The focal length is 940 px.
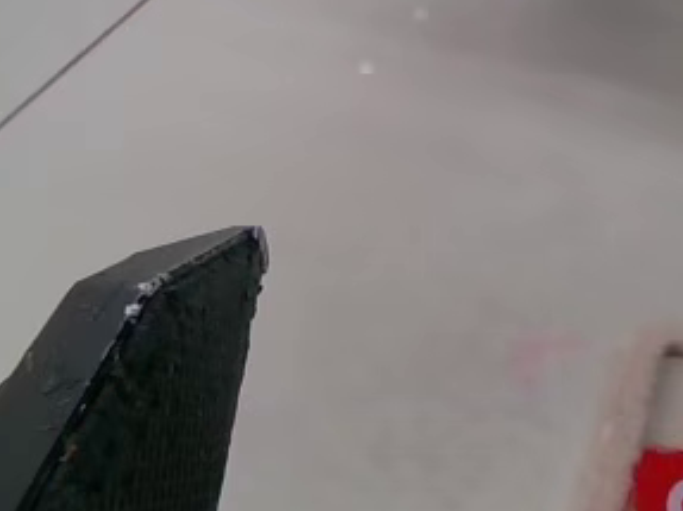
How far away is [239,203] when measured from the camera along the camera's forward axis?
28.6cm

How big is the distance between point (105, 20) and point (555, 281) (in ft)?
0.65

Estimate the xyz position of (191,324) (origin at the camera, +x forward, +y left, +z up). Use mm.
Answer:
(85, 13, -6)

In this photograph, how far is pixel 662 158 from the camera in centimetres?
27.5

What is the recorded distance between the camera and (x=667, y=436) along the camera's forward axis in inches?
8.47

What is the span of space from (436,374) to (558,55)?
0.13m

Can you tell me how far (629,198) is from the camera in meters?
0.27

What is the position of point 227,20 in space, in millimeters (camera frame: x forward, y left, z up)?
(346, 41, 85)

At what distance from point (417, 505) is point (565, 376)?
4.8cm

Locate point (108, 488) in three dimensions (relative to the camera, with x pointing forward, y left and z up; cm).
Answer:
(7.2, 1.6, -1.7)

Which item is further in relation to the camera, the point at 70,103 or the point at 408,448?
the point at 70,103

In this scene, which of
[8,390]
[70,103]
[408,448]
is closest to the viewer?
[8,390]

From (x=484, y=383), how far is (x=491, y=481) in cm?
2.6

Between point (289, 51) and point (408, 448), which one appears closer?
point (408, 448)

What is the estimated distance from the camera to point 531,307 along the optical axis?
24.7cm

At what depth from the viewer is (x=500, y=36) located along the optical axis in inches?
12.64

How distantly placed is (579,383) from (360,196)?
0.292 ft

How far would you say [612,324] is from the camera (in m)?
0.24

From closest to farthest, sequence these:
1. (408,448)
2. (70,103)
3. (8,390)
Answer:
(8,390)
(408,448)
(70,103)

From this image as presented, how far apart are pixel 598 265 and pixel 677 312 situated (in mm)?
26

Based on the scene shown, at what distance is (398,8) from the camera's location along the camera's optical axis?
338 mm

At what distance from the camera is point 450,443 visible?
0.23m
